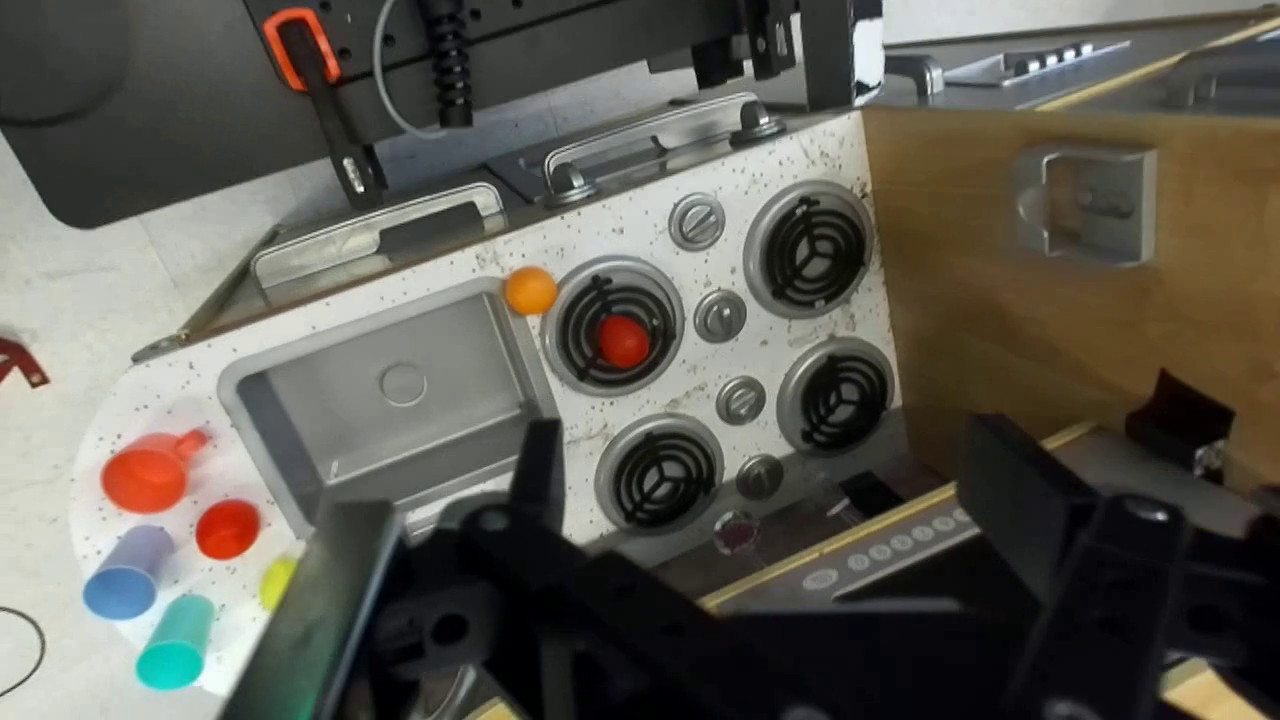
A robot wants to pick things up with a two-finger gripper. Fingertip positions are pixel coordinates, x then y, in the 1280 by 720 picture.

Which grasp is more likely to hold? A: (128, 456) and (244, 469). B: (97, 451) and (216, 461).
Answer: B

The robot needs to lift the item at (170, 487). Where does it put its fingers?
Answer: [[111, 435], [208, 484]]

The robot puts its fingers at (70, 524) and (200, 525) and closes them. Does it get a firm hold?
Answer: No

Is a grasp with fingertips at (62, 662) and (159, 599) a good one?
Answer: No

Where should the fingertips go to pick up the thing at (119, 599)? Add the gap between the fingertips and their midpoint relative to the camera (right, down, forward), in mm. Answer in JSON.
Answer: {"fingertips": [[88, 555], [178, 587]], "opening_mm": 67, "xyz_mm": [-391, 165, 571]}

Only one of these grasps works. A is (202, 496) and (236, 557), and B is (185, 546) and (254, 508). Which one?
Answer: A

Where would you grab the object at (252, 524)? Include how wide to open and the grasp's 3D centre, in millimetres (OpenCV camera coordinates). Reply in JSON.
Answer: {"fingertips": [[220, 480], [266, 553]], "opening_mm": 76, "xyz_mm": [-328, 132, 611]}

